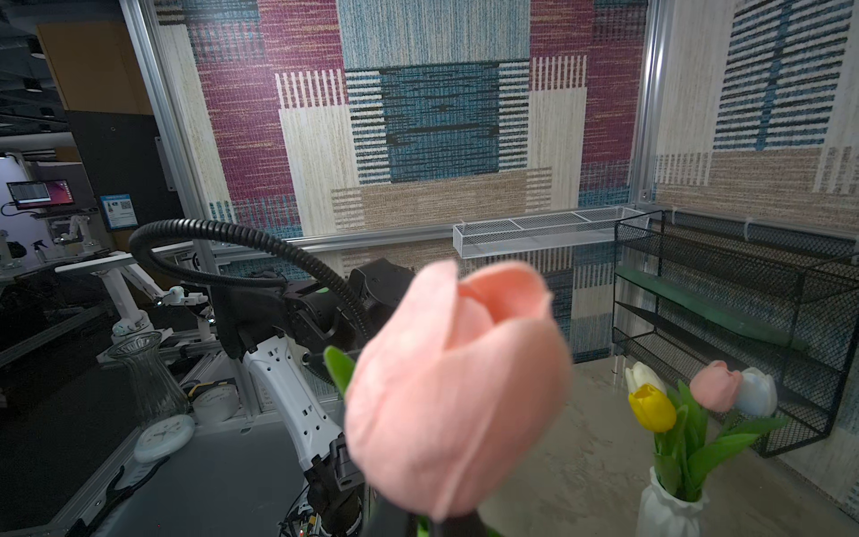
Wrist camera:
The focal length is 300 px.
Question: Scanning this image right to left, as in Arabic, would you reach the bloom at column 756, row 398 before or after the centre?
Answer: before

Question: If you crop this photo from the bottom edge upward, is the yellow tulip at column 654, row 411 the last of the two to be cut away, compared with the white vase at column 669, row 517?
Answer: yes

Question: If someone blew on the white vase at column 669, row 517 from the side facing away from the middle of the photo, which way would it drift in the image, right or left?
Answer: left

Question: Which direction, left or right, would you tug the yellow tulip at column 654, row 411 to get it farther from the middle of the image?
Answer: right

